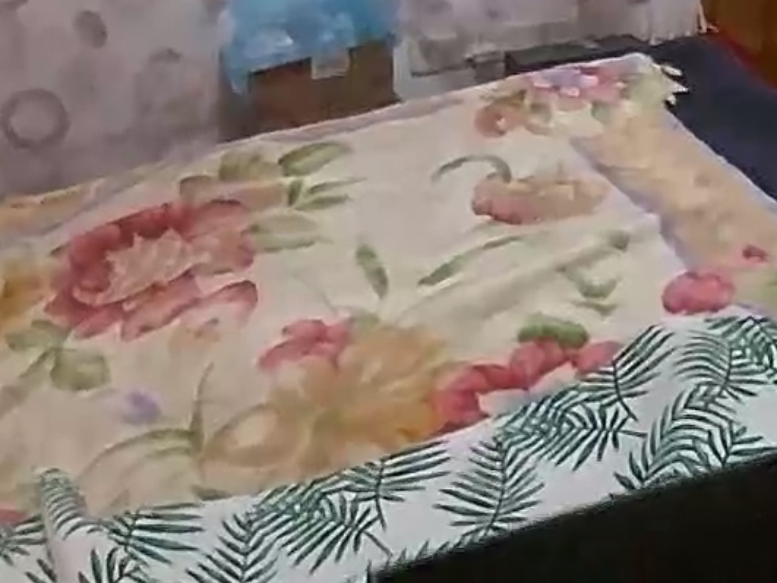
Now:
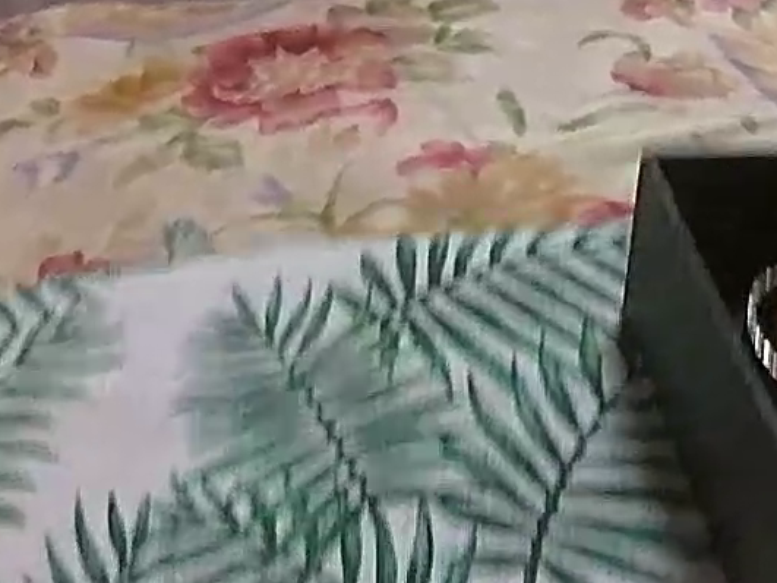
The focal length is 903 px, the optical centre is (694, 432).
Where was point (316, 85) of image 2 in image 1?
[175, 273]
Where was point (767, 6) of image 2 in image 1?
[627, 94]
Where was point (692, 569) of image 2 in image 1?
out of view
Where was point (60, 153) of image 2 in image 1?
out of view
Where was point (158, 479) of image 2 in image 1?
out of view
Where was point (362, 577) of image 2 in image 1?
out of view
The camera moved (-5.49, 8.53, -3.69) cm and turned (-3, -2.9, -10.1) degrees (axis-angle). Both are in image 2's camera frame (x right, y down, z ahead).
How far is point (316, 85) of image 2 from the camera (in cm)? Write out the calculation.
In image 1: (175, 273)
Lens distortion: too large to triangulate
Depth ≈ 92.8 cm
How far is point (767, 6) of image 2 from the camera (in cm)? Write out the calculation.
In image 1: (627, 94)
Lens distortion: too large to triangulate
Depth ≈ 126.4 cm
